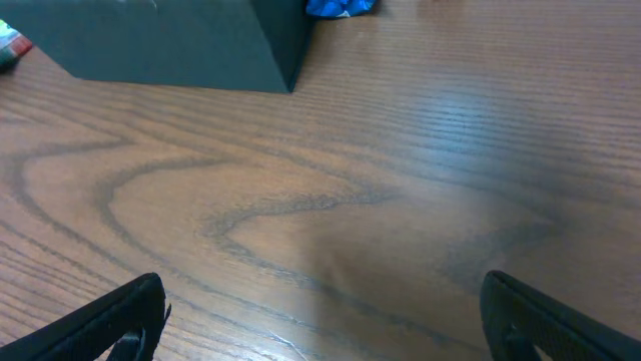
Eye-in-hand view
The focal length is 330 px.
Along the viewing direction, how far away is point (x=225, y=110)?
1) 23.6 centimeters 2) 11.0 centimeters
1) 23.6 centimeters

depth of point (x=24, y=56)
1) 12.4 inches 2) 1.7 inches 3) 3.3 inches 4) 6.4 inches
1) 12.4 inches

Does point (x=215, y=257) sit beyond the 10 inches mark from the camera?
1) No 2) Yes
1) No

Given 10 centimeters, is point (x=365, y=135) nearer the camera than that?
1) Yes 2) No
2) No

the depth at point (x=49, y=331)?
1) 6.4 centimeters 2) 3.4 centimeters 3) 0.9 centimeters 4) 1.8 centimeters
1) 6.4 centimeters

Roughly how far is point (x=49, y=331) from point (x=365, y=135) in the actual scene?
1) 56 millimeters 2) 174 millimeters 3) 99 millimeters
2) 174 millimeters

